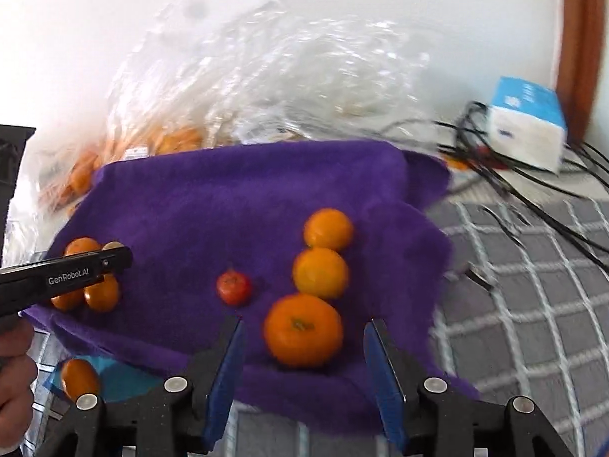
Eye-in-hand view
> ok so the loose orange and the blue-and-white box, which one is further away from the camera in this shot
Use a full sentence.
Looking at the loose orange and the blue-and-white box, the one further back is the blue-and-white box.
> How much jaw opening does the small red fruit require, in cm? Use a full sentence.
The real-world width of the small red fruit is close to 2.5 cm.
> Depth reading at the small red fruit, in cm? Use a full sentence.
The camera is separated from the small red fruit by 19.7 cm.
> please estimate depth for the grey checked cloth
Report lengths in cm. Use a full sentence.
From the look of it, the grey checked cloth is 16.4 cm from the camera.
